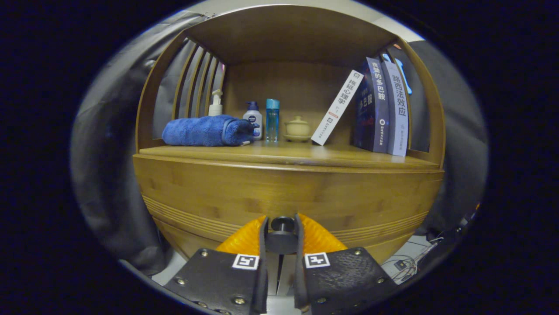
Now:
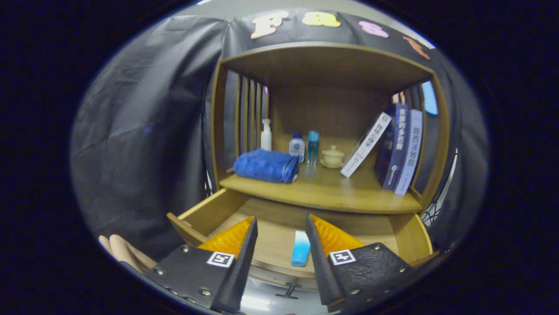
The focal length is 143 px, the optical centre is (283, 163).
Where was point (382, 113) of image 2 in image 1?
[353, 71]
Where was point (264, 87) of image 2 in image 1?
[221, 63]
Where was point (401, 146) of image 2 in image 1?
[384, 96]
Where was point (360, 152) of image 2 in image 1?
[333, 111]
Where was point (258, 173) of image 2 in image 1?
[190, 132]
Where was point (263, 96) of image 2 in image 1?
[218, 71]
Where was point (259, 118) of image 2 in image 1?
[208, 91]
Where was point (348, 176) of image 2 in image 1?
[322, 144]
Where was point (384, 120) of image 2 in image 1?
[356, 77]
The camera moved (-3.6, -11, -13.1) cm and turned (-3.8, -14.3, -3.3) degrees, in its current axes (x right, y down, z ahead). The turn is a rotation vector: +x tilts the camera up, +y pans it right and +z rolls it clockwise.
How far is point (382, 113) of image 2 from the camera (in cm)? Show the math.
Same point in image 1: (353, 71)
Lens distortion: too large to triangulate
Estimated depth ≈ 31.4 cm
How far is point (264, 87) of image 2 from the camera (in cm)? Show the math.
Same point in image 1: (221, 63)
Lens distortion: too large to triangulate
Estimated depth ≈ 54.2 cm
